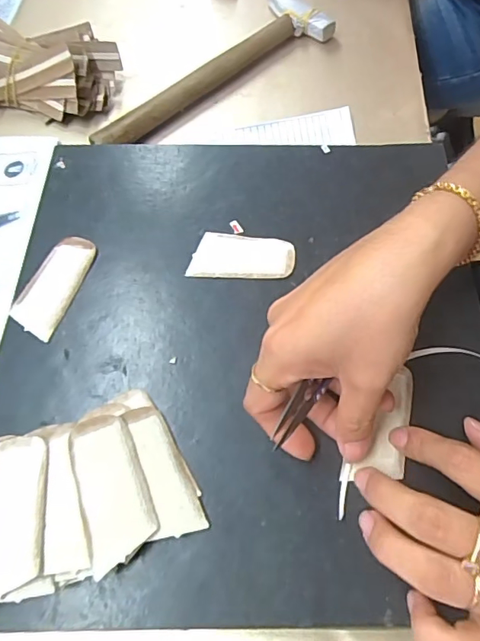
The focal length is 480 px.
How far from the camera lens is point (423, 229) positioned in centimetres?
21.4

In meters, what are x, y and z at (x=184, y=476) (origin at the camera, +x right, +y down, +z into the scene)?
(-0.028, 0.080, 0.278)

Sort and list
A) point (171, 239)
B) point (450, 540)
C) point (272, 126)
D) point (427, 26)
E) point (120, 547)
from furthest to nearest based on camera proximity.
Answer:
point (427, 26)
point (272, 126)
point (171, 239)
point (120, 547)
point (450, 540)

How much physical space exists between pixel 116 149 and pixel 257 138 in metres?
0.115

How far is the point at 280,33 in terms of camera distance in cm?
41.8

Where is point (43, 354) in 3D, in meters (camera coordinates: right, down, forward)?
(-0.117, 0.017, 0.314)

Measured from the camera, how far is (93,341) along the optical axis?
0.314 metres

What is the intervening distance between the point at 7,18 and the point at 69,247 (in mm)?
322

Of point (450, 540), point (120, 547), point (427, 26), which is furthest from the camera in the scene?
point (427, 26)

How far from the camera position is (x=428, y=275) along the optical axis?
209 mm

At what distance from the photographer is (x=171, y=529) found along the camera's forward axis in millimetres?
266

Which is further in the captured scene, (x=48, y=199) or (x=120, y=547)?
(x=48, y=199)

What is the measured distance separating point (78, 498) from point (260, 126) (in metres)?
0.296

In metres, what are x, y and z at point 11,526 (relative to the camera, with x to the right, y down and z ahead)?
(-0.108, 0.095, 0.265)

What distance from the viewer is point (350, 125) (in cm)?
37.8

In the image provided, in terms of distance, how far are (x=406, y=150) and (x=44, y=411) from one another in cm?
30.6

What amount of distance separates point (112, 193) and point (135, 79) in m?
0.236

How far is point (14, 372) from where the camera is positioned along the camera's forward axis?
31.1 cm

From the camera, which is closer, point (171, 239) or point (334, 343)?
point (334, 343)

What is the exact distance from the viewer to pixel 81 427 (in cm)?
27.3

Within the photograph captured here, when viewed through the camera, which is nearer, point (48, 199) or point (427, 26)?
point (48, 199)

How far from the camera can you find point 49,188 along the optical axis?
35.7cm

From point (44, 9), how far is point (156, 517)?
0.501 meters
